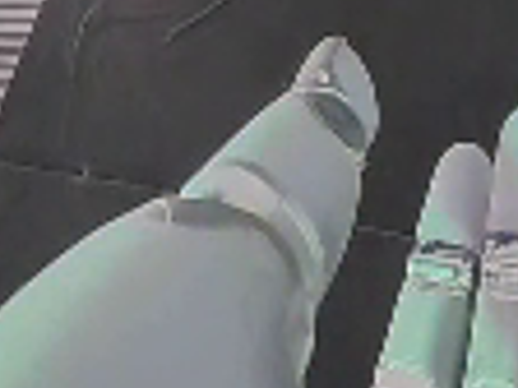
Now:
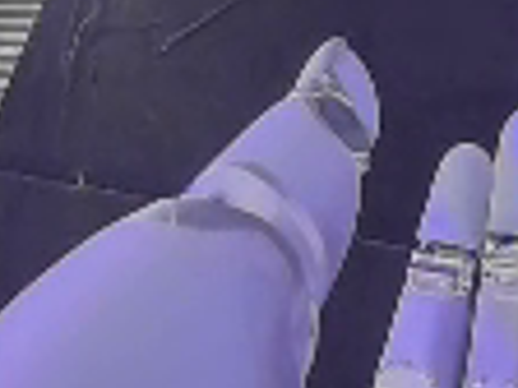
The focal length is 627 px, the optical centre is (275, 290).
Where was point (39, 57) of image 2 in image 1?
[43, 49]
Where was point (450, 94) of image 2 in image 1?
[453, 85]
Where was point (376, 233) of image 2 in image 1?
[378, 222]
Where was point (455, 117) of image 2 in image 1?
[457, 109]
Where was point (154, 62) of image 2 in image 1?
[158, 52]
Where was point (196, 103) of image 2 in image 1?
[200, 94]
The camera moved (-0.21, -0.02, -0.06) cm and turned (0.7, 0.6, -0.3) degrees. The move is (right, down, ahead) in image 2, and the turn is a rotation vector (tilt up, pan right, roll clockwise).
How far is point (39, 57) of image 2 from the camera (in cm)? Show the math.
Same point in image 1: (43, 49)
Lens distortion: too large to triangulate
Depth by eye: about 110.4 cm
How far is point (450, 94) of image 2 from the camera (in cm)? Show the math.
Same point in image 1: (453, 85)
Lens distortion: too large to triangulate
Depth by eye: about 82.8 cm
